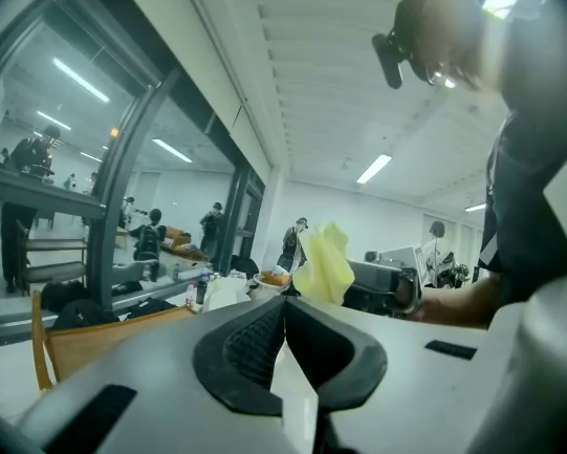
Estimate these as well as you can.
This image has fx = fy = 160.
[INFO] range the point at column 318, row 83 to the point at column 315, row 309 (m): 2.17
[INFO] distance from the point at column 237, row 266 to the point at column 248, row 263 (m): 0.23
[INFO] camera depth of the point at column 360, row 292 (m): 0.16
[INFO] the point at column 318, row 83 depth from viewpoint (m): 1.40
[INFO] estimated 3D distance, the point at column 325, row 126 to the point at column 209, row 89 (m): 1.75
